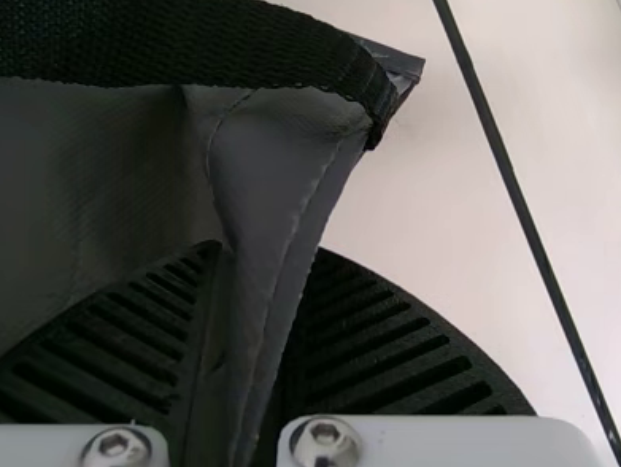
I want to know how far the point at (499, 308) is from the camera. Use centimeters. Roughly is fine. About 51 centimeters
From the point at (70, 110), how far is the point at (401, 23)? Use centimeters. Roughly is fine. About 32 centimeters
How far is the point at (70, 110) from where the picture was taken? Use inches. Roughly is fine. About 11 inches
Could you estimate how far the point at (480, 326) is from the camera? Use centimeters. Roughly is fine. About 50 centimeters
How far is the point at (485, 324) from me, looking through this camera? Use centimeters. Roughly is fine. About 50 centimeters
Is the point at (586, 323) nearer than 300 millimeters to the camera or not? Nope
